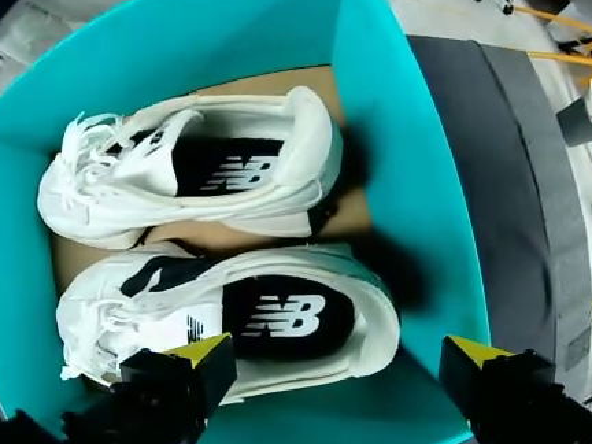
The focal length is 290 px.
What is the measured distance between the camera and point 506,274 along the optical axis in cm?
23.7

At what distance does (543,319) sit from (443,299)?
23.6 centimetres

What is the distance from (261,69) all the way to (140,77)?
0.113 meters

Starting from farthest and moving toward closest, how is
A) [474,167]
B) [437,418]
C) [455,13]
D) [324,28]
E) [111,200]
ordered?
[455,13] → [474,167] → [324,28] → [111,200] → [437,418]

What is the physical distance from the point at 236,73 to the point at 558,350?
49.1 centimetres

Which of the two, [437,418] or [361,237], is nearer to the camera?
[437,418]

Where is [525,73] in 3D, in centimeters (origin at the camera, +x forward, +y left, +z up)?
(26.3, -30.4, 21.5)

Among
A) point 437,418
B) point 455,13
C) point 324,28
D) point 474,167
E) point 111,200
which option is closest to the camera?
point 437,418

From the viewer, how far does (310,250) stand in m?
0.181

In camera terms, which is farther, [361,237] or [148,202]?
[361,237]

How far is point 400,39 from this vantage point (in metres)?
0.117

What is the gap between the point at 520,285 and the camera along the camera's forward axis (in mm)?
234

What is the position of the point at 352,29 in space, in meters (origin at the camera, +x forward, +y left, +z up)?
(0.169, -0.035, 0.138)

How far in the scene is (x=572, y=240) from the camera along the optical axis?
237 millimetres

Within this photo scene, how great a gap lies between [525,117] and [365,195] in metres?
0.246

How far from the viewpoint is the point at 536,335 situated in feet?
0.744

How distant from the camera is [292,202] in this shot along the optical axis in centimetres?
16.9

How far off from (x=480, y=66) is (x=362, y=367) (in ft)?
1.167

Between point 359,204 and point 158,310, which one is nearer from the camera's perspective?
point 158,310

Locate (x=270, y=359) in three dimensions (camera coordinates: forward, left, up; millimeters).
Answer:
(174, 19, -90)

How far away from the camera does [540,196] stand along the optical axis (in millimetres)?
245

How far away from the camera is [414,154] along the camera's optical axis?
0.449 feet

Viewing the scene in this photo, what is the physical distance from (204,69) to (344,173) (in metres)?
0.160
